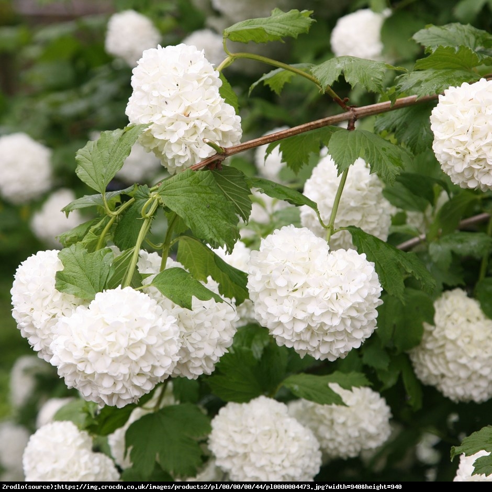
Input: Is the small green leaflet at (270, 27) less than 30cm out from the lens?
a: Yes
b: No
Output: b
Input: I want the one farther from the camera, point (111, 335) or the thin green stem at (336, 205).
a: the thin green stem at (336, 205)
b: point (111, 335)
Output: a
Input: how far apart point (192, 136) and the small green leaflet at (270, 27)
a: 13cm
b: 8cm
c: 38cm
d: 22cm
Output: b
